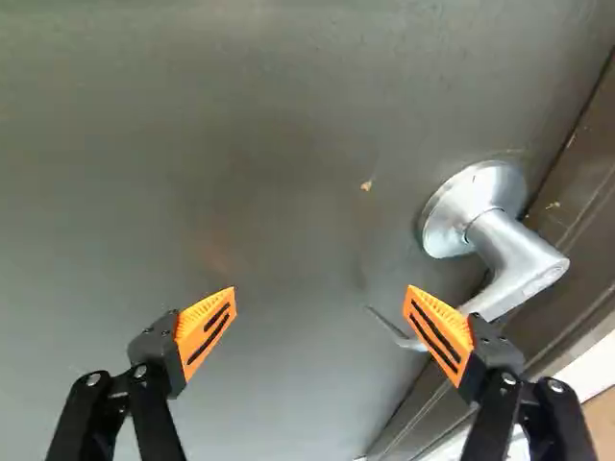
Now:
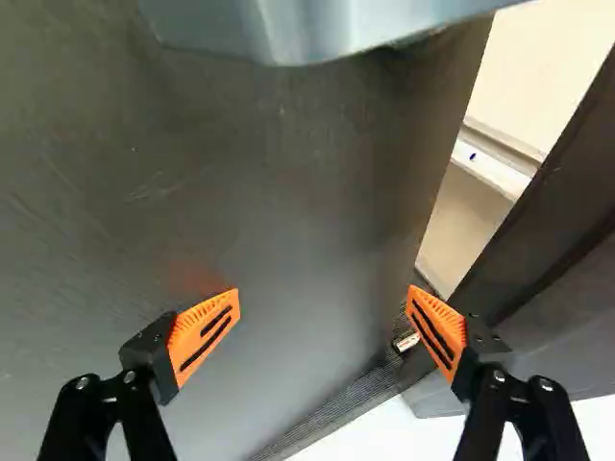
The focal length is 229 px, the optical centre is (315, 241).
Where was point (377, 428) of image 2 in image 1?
out of view
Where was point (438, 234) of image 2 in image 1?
hidden
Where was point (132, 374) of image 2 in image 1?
on the gripper
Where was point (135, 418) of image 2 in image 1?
on the gripper
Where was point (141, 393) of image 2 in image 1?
on the gripper
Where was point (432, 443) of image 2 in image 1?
out of view
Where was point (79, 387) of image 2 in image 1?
on the gripper
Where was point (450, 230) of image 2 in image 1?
hidden
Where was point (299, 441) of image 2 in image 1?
out of view
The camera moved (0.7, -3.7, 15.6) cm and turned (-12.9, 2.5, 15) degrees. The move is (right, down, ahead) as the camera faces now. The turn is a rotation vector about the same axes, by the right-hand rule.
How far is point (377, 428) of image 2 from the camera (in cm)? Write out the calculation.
In image 1: out of view, so can't triangulate
Depth by eye ≈ 79.9 cm
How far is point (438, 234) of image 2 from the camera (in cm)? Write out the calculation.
In image 1: hidden, so can't triangulate
Depth by eye ≈ 92.7 cm
